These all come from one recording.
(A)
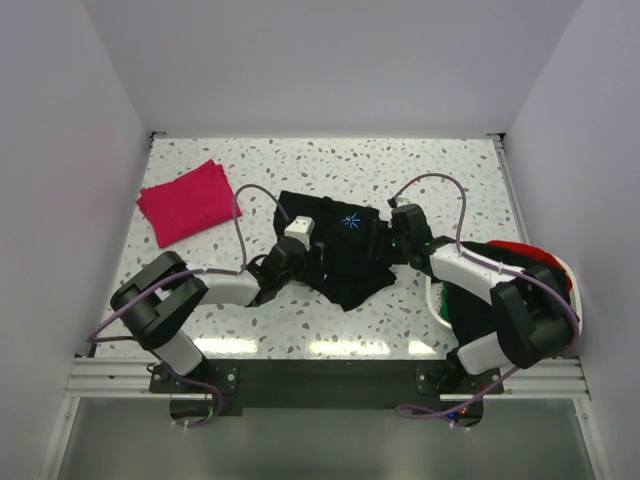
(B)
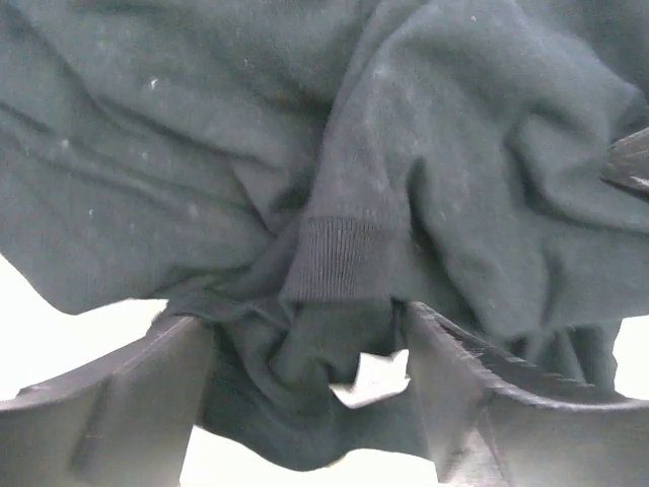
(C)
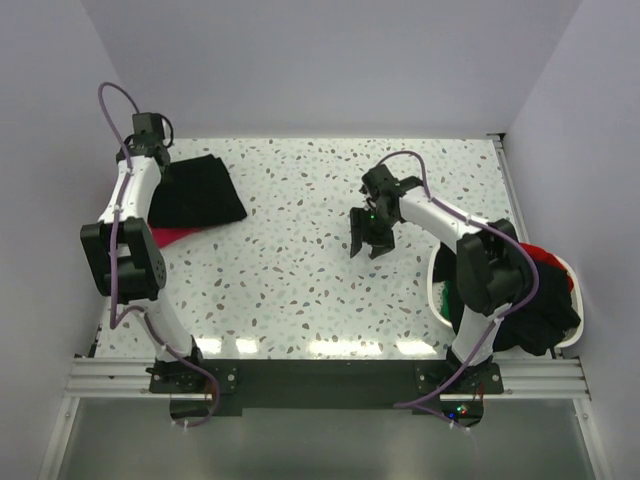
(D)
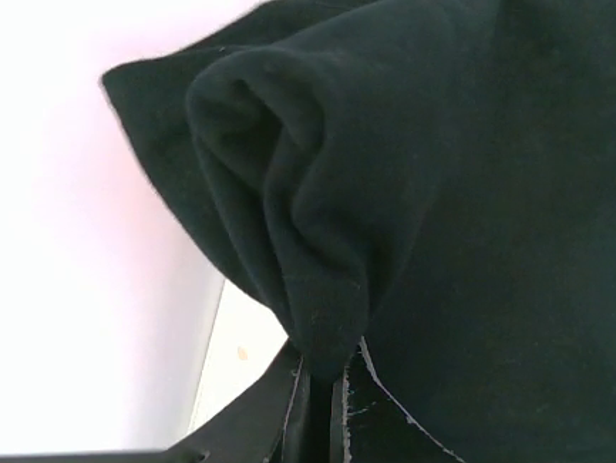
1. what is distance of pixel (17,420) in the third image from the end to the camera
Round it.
~0.05 m.
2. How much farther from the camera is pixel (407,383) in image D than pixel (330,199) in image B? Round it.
0.08 m.
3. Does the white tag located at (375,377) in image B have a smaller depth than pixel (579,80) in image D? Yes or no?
Yes.
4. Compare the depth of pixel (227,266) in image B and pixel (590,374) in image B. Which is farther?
Pixel (590,374) in image B.
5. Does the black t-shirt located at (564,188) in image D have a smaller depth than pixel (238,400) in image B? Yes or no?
No.
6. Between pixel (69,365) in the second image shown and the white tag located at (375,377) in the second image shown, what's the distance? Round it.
~0.11 m.
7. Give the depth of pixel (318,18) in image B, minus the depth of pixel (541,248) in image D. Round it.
-0.07 m.
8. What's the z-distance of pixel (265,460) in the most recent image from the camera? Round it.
~0.07 m.
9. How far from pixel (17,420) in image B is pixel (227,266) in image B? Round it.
~0.09 m.
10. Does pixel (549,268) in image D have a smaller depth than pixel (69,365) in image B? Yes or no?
No.
